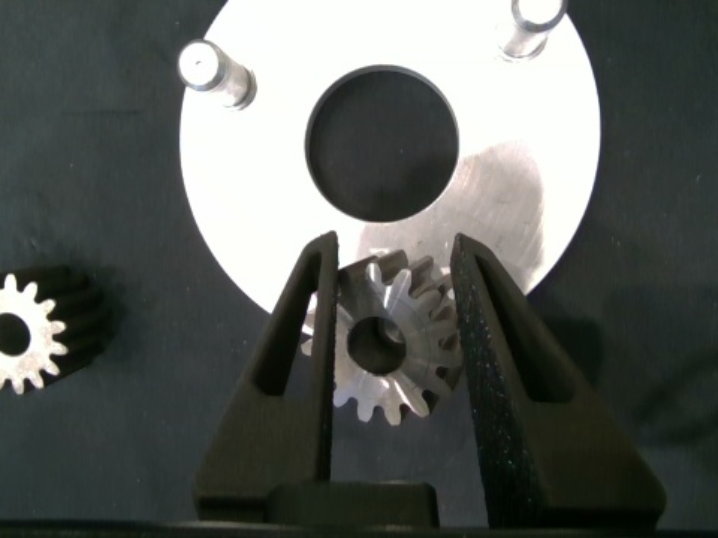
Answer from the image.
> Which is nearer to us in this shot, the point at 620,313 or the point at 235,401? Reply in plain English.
Out of the point at 620,313 and the point at 235,401, closest to the camera is the point at 235,401.
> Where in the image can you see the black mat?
9,165
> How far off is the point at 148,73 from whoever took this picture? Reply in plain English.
From the look of it, the point at 148,73 is 0.168 m from the camera.
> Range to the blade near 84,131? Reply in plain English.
I can't find the blade in this picture.
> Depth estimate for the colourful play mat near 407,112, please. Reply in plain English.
I'd need a view that shows the colourful play mat, and this one doesn't.
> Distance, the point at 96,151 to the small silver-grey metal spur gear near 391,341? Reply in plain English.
The Euclidean distance from the point at 96,151 to the small silver-grey metal spur gear near 391,341 measures 0.129 m.
